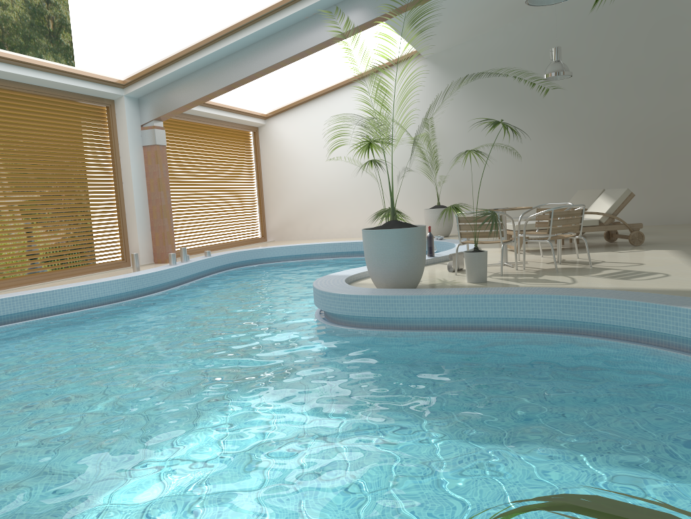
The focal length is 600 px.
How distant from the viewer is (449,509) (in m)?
2.30

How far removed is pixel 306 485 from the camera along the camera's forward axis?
258 cm

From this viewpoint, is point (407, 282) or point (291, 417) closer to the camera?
point (291, 417)

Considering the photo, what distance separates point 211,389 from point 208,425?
683mm

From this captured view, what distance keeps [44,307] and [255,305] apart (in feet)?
8.80

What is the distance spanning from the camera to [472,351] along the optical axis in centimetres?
457

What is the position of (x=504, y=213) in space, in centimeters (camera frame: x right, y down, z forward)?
(178, -51, 672)

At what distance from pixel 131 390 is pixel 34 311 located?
4050 mm

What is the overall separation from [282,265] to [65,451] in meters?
8.81

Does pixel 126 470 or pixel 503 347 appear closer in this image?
pixel 126 470

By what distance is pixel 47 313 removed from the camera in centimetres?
756

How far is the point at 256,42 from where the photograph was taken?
1006 cm

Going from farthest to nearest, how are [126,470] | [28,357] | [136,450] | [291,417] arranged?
[28,357], [291,417], [136,450], [126,470]

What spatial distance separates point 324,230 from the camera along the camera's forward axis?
50.5ft

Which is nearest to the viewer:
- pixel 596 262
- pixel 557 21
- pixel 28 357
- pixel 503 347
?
pixel 503 347

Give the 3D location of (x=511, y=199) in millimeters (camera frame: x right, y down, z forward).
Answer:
(3792, -1383, 13699)

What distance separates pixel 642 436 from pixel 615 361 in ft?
4.25

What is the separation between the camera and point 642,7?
12.4 m

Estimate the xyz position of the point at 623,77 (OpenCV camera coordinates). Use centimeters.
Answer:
(586, -384, 1263)

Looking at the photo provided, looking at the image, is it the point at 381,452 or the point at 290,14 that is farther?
the point at 290,14

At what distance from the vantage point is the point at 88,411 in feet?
12.3

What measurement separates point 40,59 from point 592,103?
10656 mm

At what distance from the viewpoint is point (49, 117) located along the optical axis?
9654 mm
